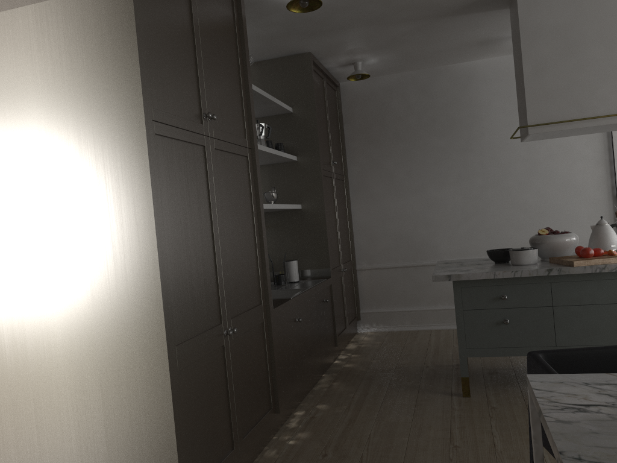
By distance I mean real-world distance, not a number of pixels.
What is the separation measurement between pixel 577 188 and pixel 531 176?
39 centimetres

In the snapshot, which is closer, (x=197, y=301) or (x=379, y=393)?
(x=197, y=301)

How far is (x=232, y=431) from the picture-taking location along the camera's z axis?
2.26m

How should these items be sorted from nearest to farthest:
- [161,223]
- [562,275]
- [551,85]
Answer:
[161,223]
[562,275]
[551,85]

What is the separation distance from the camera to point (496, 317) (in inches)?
118

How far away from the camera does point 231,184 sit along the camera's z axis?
249cm

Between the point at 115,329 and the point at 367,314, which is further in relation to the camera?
the point at 367,314

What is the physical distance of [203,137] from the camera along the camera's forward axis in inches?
87.7

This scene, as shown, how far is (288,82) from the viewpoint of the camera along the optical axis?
13.5 ft

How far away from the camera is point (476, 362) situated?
3746 mm

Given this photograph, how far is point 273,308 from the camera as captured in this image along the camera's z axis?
2.81 m

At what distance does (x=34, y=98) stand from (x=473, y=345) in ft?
8.18

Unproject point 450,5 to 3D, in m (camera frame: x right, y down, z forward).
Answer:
(0.90, -1.44, 3.39)

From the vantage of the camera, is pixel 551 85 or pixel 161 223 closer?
pixel 161 223

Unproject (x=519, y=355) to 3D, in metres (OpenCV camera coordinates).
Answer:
(1.18, 0.69, 2.98)

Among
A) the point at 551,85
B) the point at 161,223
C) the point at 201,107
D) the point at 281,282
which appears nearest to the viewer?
the point at 161,223

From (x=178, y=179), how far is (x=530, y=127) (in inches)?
86.0

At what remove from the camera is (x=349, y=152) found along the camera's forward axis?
5071 millimetres

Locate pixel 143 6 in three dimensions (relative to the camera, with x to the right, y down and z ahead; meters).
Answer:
(-0.58, -0.79, 1.88)

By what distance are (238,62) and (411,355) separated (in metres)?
2.53

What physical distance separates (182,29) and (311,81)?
79.2 inches

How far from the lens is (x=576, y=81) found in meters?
3.09

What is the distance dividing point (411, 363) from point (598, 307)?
1.40 m
